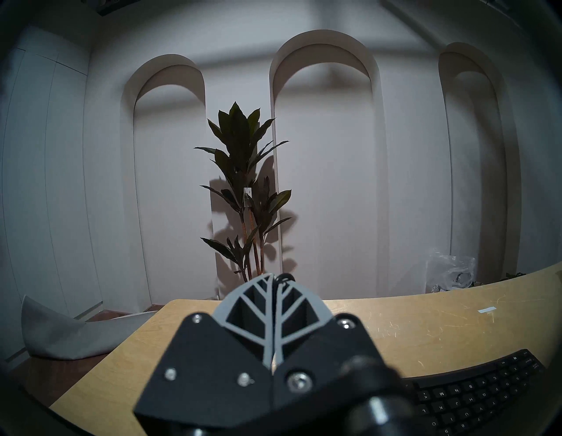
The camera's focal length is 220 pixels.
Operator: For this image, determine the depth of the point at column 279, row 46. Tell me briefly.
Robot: Looks like 1.43 metres.
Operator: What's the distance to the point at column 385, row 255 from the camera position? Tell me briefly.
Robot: Maybe 1.57 metres.
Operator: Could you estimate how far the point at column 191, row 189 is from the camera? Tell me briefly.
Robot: Maybe 1.80 metres.
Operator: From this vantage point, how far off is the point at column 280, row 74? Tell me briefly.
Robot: Maybe 1.64 metres.
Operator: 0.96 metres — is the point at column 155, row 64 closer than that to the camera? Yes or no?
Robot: no
